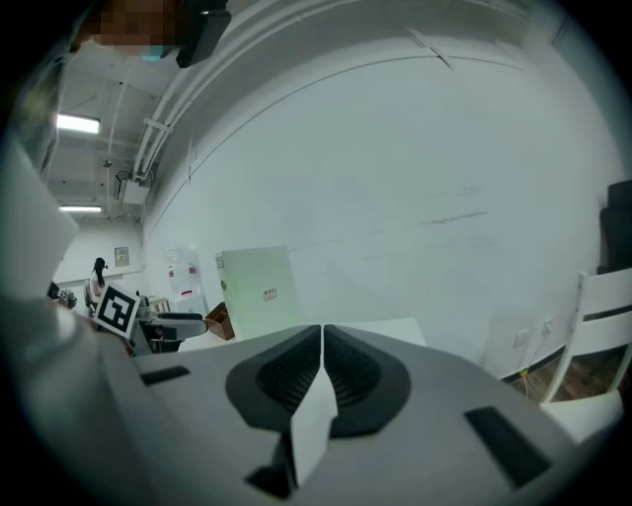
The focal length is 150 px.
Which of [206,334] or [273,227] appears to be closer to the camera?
[206,334]

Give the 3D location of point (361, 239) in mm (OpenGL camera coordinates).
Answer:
(199, 54, -659)

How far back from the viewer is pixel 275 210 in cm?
83.4

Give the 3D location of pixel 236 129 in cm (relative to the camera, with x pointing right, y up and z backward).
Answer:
(-69.1, 103.5, -96.6)

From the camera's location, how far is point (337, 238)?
70.4 cm

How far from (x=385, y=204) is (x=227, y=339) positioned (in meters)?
0.87

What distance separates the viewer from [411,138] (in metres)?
0.53

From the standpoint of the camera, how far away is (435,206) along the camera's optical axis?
1.711ft

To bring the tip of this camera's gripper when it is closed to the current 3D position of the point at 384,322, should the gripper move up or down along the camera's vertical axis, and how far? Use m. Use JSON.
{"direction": "down", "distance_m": 0.195}

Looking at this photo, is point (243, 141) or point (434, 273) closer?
point (434, 273)

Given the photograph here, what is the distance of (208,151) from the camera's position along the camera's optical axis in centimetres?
114.0

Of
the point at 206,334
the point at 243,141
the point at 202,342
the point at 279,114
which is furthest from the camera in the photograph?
the point at 243,141

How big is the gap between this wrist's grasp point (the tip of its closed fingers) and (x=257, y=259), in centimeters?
36.3

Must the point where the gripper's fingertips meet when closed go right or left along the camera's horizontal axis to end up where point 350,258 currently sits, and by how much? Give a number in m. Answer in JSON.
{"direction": "right", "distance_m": 0.157}

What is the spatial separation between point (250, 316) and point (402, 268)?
0.61 m

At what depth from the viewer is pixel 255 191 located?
88.9cm

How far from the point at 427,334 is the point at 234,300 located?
2.645 ft

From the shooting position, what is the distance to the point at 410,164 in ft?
1.79

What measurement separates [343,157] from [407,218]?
0.42 m

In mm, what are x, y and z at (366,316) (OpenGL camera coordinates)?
(237, -315, -669)

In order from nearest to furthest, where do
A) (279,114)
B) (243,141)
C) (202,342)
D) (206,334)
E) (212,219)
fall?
(202,342) < (206,334) < (279,114) < (243,141) < (212,219)

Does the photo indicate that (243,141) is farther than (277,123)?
Yes

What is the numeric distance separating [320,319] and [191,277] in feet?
4.47

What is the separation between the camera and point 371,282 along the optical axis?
65.3cm

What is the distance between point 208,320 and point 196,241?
1.10 meters

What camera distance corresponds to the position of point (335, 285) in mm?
723

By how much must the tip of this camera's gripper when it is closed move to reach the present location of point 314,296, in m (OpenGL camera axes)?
(-0.011, -0.188, -0.666)
